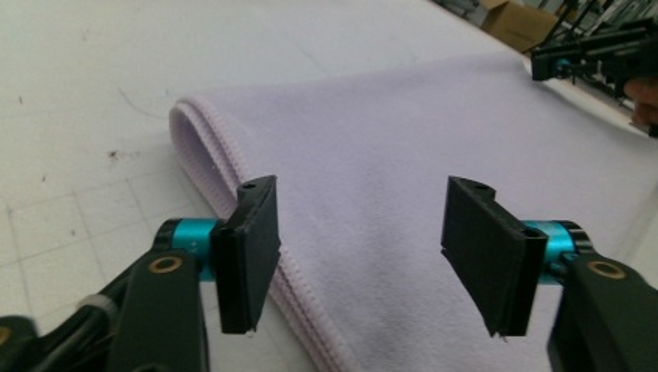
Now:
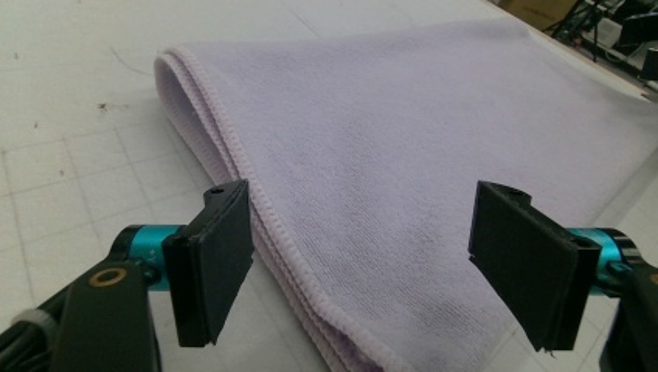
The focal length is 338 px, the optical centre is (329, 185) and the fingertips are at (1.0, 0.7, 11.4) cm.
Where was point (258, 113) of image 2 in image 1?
[277, 162]
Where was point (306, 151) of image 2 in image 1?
[328, 202]
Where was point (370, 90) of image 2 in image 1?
[384, 131]
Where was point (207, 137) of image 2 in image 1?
[225, 188]
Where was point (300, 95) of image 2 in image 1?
[317, 139]
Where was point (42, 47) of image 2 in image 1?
[47, 89]
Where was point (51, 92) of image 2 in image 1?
[59, 139]
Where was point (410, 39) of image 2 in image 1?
[417, 76]
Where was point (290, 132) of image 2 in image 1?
[310, 182]
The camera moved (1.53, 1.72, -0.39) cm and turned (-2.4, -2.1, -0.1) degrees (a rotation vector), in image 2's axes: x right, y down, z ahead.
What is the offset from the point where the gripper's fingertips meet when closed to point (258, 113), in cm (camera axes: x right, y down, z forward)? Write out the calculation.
Same point in image 1: (277, 162)
Lens distortion: small
Corrected for the turn = (277, 162) rotated by (2.4, 2.1, 0.1) degrees = (290, 148)
Disparity in y = 148 − 113 = 35 px
Pixels from centre = 148 − 185 = -37 px
Depth = (focal length × move down − pixels from centre × move ahead) / disparity = (338 × 1.72 − (-37) × (-0.39)) / 35 = (581.36 − 14.43) / 35 = 566.93 / 35 = 16.2 cm
Right of the camera = (x − centre x) × depth / focal length = (258 − 329) × 16.2 / 338 = -3.4 cm
Down from the camera = (y − centre y) × depth / focal length = (113 − 185) × 16.2 / 338 = -3.5 cm
From the fingertips = (right, down, depth) − fingertips = (-3.4, -3.5, 16.2) − (1.0, 0.7, 11.4) = (-4.4, -4.2, 4.8) cm
If I closed now, would that point be between the fingertips? no
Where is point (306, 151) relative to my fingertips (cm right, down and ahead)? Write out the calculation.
Same point in image 1: (328, 202)
Lens distortion: small
Corrected for the turn = (328, 202) rotated by (2.4, 2.1, 0.1) degrees = (340, 188)
Disparity in y = 188 − 151 = 37 px
Pixels from centre = 188 − 185 = 3 px
Depth = (focal length × move down − pixels from centre × move ahead) / disparity = (338 × 1.72 − 3 × (-0.39)) / 37 = (581.36 − (-1.17)) / 37 = 582.53 / 37 = 15.7 cm
Right of the camera = (x − centre x) × depth / focal length = (306 − 329) × 15.7 / 338 = -1.1 cm
Down from the camera = (y − centre y) × depth / focal length = (151 − 185) × 15.7 / 338 = -1.6 cm
From the fingertips = (right, down, depth) − fingertips = (-1.1, -1.6, 15.7) − (1.0, 0.7, 11.4) = (-2.1, -2.3, 4.3) cm
If I closed now, would that point be between the fingertips? no
